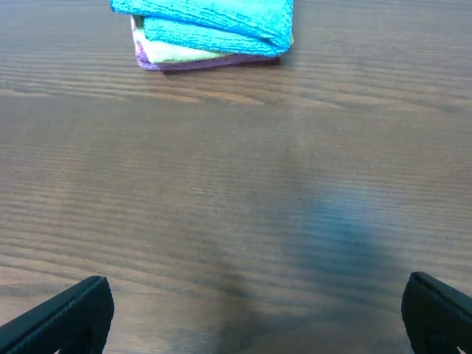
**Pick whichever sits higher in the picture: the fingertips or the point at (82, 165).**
In the picture, the point at (82, 165) appears higher than the fingertips.

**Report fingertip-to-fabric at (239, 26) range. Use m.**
Around 0.247m, I'd say.

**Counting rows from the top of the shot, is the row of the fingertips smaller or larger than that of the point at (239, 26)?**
The row number is larger for the fingertips.

